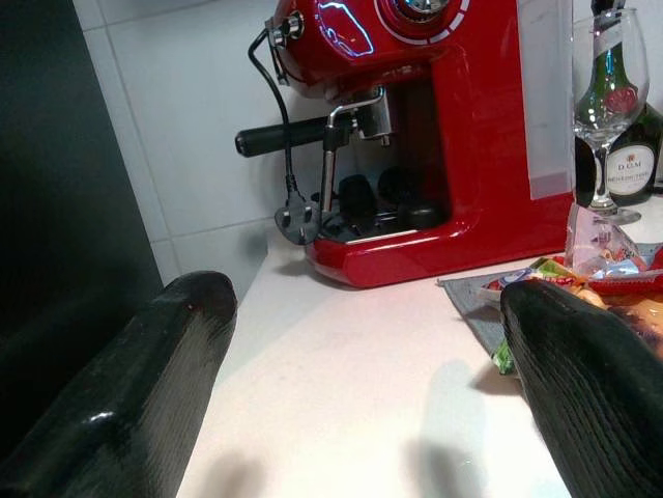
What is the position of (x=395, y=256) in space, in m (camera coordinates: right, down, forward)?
(0.055, 0.005, 0.375)

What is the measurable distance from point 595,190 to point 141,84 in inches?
22.45

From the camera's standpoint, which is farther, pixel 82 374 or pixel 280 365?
pixel 280 365

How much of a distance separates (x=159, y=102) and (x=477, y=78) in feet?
1.379

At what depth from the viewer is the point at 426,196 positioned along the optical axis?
0.425m

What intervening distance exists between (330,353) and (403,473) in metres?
0.115

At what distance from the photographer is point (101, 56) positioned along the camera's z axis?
1.790 feet

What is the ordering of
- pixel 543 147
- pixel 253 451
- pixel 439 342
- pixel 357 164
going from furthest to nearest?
pixel 357 164
pixel 543 147
pixel 439 342
pixel 253 451

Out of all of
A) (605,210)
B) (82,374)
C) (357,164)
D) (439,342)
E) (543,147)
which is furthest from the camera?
(357,164)

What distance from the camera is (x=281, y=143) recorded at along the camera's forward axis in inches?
17.42

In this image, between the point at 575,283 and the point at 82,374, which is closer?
the point at 82,374

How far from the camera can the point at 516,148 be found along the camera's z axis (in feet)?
1.159

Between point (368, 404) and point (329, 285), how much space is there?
0.646 feet

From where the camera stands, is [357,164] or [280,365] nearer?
[280,365]

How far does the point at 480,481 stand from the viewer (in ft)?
0.521

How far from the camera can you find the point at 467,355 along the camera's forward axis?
24.3cm

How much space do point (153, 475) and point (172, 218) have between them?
1.925 feet

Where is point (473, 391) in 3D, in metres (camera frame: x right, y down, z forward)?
(0.070, 0.070, 0.210)

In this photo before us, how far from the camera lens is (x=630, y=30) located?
0.448 metres

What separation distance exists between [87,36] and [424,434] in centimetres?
61.5

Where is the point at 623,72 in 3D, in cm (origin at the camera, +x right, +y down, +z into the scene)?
(31.3, -19.4, 45.2)

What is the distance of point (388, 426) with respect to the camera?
19.8cm

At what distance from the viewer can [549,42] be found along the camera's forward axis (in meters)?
0.338
